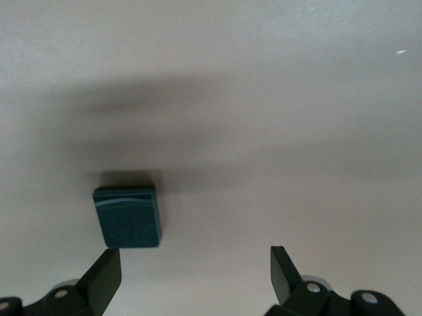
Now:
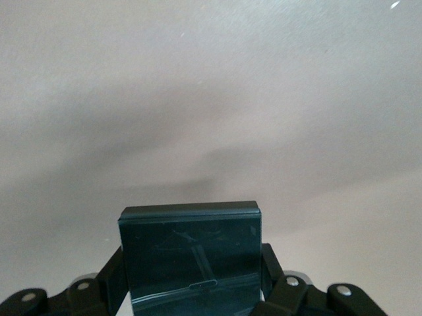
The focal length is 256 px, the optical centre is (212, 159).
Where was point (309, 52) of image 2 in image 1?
[335, 70]
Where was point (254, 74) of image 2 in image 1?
[294, 76]
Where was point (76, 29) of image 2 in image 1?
[183, 17]
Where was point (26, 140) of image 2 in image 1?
[122, 85]
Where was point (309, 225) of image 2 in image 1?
[304, 197]
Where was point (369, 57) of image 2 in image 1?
[375, 84]
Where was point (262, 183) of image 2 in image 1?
[279, 156]
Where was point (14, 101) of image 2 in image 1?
[124, 55]
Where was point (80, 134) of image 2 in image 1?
[161, 89]
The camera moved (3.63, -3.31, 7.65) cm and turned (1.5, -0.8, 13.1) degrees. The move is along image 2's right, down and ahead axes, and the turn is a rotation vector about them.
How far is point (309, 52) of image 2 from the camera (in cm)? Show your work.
In image 1: (335, 70)
Lens distortion: small
Corrected for the turn = (335, 70) rotated by (-1.5, 0.8, -13.1) degrees = (316, 51)
Disparity in x = 316 - 309 = 7 px, too small to triangulate
Estimated depth ≈ 18.0 cm
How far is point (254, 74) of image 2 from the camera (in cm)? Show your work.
In image 1: (294, 76)
Lens distortion: small
Corrected for the turn = (294, 76) rotated by (-1.5, 0.8, -13.1) degrees = (277, 66)
Disparity in x = 277 - 254 = 23 px
Pixels from centre = 277 - 212 = 65 px
Depth = (focal length · move right - pixels from centre · move ahead) / disparity = (256 · 3.63 - 65 · 7.65) / 23 = (929.28 - 497.25) / 23 = 432.03 / 23 = 18.8 cm
